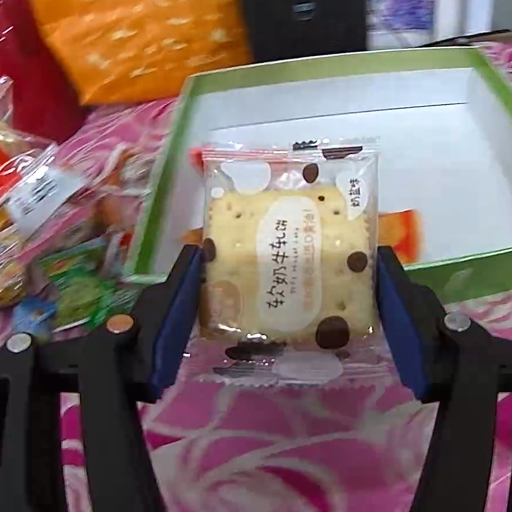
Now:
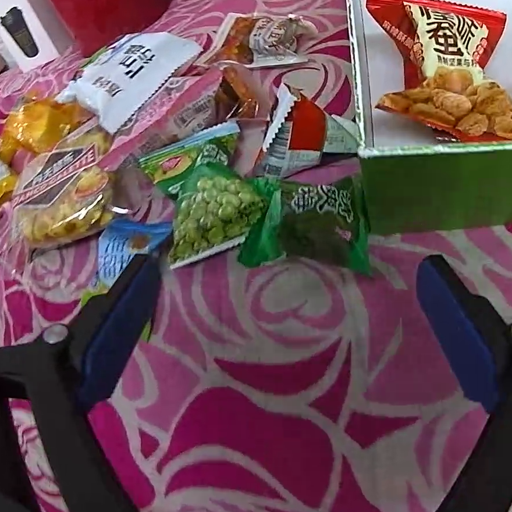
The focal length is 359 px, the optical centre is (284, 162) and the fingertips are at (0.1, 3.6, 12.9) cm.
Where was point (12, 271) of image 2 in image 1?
out of view
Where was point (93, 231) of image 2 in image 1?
[14, 302]
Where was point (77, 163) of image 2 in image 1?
[5, 255]
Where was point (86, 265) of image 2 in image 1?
[10, 324]
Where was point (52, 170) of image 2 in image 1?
out of view
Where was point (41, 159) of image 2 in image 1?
out of view
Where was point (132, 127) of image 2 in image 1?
[37, 237]
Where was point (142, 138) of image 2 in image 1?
[43, 245]
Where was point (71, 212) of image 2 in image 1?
[2, 286]
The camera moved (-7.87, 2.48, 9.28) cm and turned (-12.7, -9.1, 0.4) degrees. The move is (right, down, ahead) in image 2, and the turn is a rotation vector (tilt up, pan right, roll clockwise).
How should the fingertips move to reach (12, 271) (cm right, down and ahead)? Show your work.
In image 1: out of view, so can't triangulate
Depth by eye ≈ 19.8 cm
Right of the camera ≈ -20.0 cm
Down from the camera ≈ 8.0 cm
From the fingertips = (right, down, depth) - fingertips = (-20.0, 8.0, 19.8) - (0.1, 3.6, 12.9) = (-20.1, 4.4, 6.9) cm
Between the fingers? no
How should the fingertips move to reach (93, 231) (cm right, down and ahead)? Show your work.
In image 1: (14, 302)
Lens distortion: too large to triangulate
Depth by eye ≈ 18.1 cm
Right of the camera ≈ -10.9 cm
Down from the camera ≈ 3.9 cm
From the fingertips = (right, down, depth) - fingertips = (-10.9, 3.9, 18.1) - (0.1, 3.6, 12.9) = (-11.0, 0.3, 5.2) cm
Between the fingers? no
